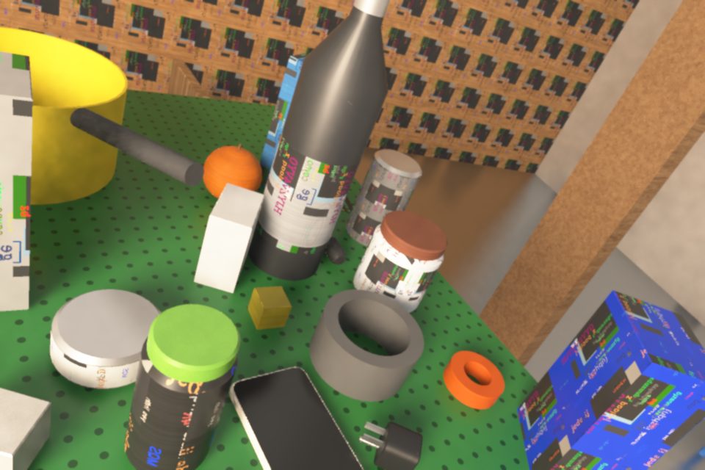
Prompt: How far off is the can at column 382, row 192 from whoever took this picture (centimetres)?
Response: About 67.0 cm

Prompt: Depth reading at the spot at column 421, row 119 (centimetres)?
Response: About 333.5 cm

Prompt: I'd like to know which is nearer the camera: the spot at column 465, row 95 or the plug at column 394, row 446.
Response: The plug at column 394, row 446

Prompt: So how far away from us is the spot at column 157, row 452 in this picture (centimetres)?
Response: About 35.4 cm

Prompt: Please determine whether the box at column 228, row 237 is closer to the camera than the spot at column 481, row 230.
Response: Yes

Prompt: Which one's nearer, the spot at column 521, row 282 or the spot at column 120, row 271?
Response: The spot at column 120, row 271

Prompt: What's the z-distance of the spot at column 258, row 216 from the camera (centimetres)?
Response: About 59.2 cm

